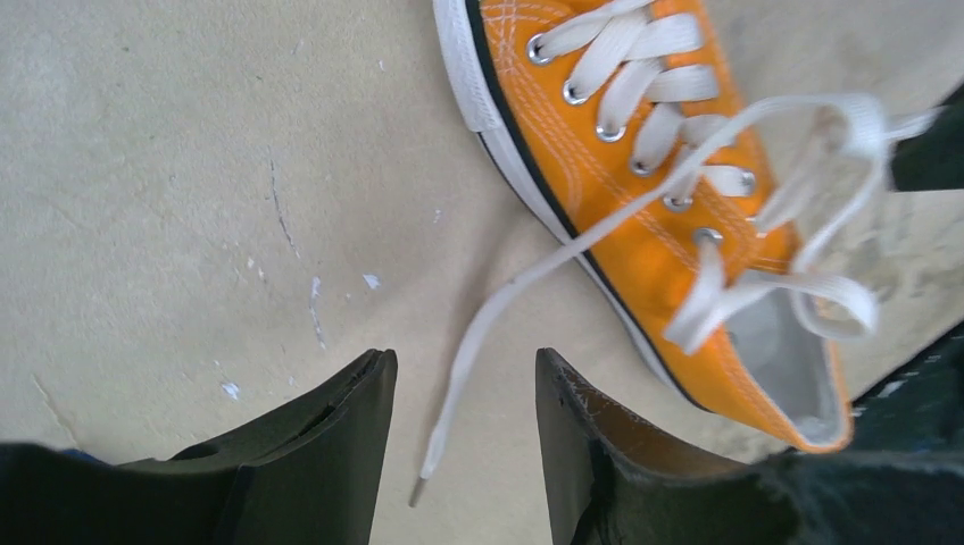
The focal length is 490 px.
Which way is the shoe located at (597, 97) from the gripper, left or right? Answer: right
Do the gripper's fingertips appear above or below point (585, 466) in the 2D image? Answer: above
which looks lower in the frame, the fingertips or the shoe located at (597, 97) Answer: the fingertips
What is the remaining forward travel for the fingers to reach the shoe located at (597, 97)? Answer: 64 millimetres
